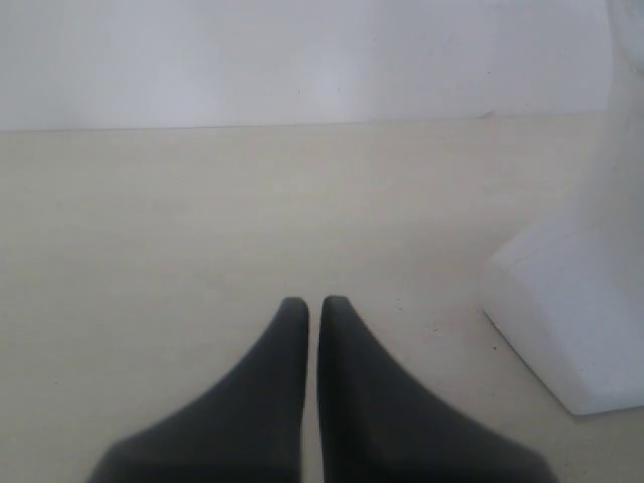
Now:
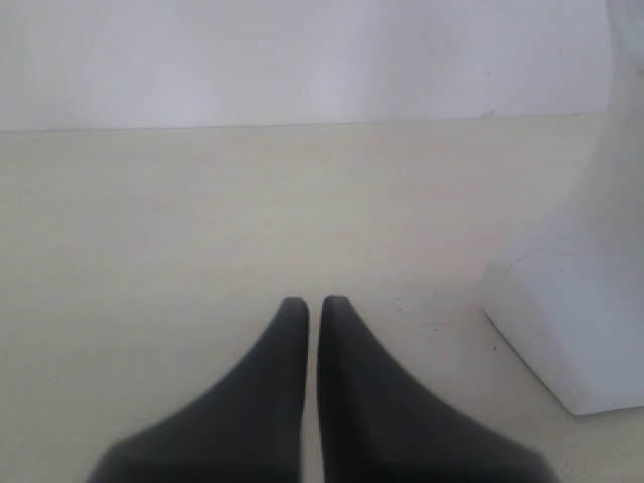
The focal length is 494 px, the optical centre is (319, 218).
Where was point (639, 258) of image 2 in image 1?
[639, 258]
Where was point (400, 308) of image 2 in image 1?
[400, 308]
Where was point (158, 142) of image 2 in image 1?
[158, 142]
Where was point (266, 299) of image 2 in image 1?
[266, 299]
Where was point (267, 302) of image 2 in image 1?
[267, 302]
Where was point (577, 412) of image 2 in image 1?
[577, 412]
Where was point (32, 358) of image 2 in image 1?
[32, 359]
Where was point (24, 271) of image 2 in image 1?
[24, 271]
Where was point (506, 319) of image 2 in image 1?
[506, 319]
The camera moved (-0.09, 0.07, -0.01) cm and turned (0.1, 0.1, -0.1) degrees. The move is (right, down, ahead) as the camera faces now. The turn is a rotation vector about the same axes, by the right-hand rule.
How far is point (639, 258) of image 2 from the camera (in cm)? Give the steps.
Same point in image 1: (639, 258)
Lens distortion: small
Without the rotation = (639, 258) rotated by (-0.1, -0.1, 0.1) degrees = (638, 259)
Shift in x = 638 - 639 = -1 px, too small to triangulate
Depth by eye ~ 24.7 cm
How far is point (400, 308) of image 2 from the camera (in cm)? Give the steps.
Same point in image 1: (400, 308)
Lens distortion: small
Without the rotation = (400, 308) rotated by (-0.1, -0.1, 0.1) degrees = (399, 309)
Shift in x = 399 - 400 = -1 px, too small to triangulate
Depth by eye ~ 34.3 cm
